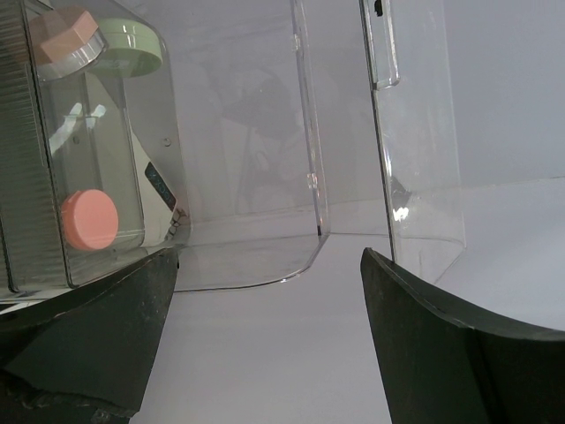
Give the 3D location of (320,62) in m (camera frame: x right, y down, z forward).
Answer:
(0.052, -0.216, 0.479)

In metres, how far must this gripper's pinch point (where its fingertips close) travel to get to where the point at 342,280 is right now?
0.466

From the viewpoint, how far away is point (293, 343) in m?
0.541

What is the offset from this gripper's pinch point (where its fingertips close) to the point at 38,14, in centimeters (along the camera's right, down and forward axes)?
(-16.4, -15.8, 9.0)

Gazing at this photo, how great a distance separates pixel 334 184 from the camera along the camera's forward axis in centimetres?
66.0

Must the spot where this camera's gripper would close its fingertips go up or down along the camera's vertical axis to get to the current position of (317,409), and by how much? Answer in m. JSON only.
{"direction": "down", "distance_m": 0.249}

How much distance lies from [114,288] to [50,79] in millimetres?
233

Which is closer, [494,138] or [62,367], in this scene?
[62,367]

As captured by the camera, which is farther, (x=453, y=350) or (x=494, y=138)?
(x=494, y=138)

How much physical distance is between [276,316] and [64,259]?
15.40 inches

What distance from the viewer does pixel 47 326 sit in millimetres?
68

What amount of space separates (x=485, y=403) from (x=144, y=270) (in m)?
0.100

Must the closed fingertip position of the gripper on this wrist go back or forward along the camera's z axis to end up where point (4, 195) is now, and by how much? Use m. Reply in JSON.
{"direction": "forward", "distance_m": 0.089}

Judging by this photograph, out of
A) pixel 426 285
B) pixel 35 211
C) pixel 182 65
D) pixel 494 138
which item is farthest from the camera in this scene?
pixel 494 138

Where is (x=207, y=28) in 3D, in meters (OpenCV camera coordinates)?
(-0.080, -0.202, 0.367)

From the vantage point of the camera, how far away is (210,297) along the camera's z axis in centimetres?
62.6

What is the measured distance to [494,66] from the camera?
0.538 m

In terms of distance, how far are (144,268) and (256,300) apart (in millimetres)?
502

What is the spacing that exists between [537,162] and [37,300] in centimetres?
71.4

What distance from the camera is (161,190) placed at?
0.660m

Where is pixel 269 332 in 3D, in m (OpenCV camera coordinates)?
(-0.021, 0.187, 0.561)

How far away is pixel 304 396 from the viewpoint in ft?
1.605

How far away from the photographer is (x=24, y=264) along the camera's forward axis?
240mm

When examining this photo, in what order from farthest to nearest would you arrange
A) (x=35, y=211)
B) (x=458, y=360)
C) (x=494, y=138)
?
(x=494, y=138), (x=35, y=211), (x=458, y=360)

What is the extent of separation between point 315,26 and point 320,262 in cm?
37.5

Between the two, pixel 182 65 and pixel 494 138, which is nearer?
pixel 182 65

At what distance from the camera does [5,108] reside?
0.235 meters
